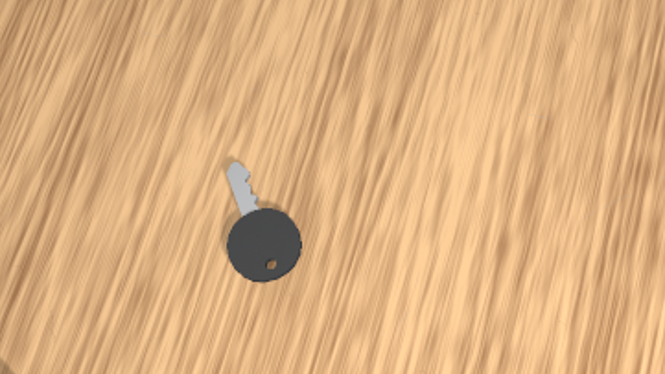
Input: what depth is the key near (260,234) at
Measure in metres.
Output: 0.386 m
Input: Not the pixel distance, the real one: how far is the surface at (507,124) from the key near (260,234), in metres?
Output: 0.100 m
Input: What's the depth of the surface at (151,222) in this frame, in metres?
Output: 0.398 m
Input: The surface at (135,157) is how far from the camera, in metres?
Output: 0.408 m
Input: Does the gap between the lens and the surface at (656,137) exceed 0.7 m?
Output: nope
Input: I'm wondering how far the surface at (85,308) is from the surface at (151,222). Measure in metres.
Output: 0.040 m
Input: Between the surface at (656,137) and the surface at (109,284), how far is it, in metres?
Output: 0.209 m
